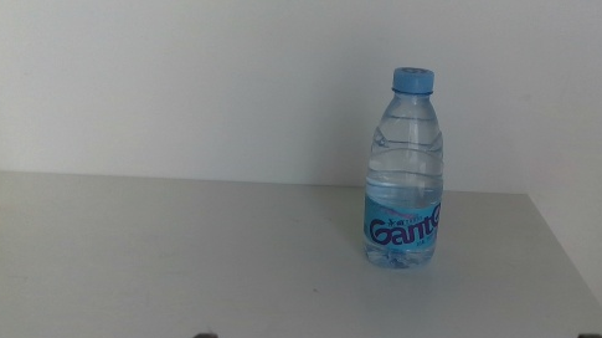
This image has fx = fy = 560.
**Question:** With image rows numbered from the top starting at zero, is the row number of the blue cap seen at <413, 80> smaller than that of the bottle seen at <405, 163>?
**Answer:** yes

**Question:** If we cropped this photo down to only its right half, would the blue cap seen at <413, 80> still be in it?
**Answer:** yes

**Question:** If the items were numbered upward starting from the bottom of the picture, which of the bottle seen at <405, 163> or the blue cap seen at <413, 80> gets the smaller number?
**Answer:** the bottle

